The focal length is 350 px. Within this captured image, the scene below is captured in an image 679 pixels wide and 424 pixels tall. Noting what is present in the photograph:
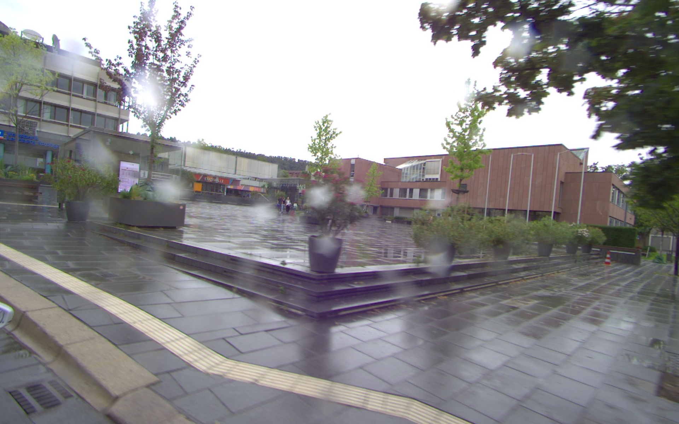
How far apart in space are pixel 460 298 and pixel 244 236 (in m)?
6.49

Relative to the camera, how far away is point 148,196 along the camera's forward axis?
10.0 m

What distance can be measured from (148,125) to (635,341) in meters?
12.3

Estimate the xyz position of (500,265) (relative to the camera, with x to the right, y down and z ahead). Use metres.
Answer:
(5.04, 1.34, 11.03)

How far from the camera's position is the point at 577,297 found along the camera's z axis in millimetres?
8376

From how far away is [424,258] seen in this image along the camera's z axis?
9094 mm

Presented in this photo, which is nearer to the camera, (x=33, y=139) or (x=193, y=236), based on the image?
(x=193, y=236)

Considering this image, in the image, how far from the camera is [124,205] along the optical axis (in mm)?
9896

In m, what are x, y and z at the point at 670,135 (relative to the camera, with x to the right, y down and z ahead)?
(2.47, -0.62, 2.62)

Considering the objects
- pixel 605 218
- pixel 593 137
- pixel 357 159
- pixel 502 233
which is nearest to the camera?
pixel 593 137

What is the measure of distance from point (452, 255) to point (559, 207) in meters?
33.8

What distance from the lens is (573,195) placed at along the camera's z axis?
3653 cm

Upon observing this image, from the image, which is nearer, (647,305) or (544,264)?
(647,305)

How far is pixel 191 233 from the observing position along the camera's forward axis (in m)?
10.0

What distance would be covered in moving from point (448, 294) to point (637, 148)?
171 inches

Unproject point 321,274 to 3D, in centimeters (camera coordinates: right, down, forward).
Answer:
(-32, 84, 574)

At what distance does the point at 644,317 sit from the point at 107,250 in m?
10.9

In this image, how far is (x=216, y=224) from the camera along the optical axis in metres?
14.8

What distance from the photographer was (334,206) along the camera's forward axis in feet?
18.9

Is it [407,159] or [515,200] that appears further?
[407,159]

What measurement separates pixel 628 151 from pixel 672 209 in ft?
4.07

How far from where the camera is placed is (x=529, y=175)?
37478 millimetres

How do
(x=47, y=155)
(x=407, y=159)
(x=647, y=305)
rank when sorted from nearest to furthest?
(x=647, y=305)
(x=47, y=155)
(x=407, y=159)
